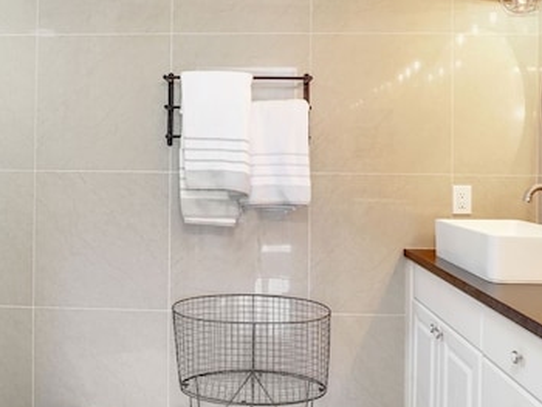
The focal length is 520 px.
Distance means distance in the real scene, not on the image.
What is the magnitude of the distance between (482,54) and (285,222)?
104 centimetres

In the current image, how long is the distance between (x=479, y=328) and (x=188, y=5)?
5.21ft

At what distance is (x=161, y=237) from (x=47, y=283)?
52cm

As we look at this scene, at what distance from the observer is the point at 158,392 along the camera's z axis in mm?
2167

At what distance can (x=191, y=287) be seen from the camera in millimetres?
2147

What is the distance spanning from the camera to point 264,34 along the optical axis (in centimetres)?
207

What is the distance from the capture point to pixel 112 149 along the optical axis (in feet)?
6.93

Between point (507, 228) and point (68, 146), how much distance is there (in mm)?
1746

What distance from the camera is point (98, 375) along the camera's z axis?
2166 millimetres

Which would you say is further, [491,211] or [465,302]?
[491,211]

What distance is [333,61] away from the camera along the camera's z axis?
2078 millimetres

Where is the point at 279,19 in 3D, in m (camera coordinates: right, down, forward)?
(0.03, -0.75, 2.07)

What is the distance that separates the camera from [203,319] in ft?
6.92

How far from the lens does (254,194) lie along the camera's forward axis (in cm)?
197

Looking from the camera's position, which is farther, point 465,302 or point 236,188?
point 236,188

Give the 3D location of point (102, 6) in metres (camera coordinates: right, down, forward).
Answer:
(-0.69, -0.81, 2.08)

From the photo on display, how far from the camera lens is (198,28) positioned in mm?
2072

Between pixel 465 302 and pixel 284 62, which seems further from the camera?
pixel 284 62

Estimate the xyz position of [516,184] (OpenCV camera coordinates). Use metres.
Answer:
(0.99, -0.08, 2.12)

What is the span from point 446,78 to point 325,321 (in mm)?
1093

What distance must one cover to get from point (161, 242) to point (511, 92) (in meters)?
1.55
